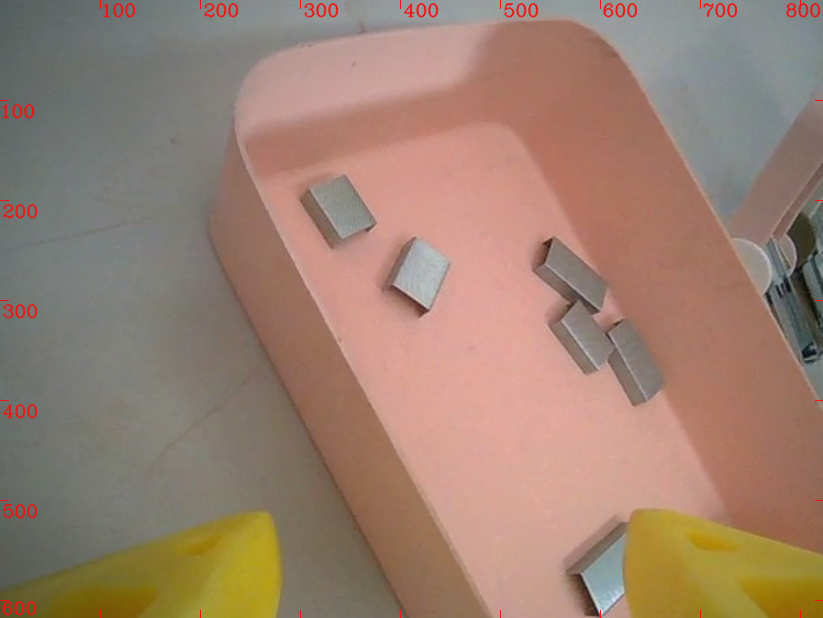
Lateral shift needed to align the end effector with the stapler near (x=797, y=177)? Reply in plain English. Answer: 12.0 cm right.
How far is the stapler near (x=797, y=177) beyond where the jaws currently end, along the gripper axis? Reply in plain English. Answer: 14.7 cm or so.
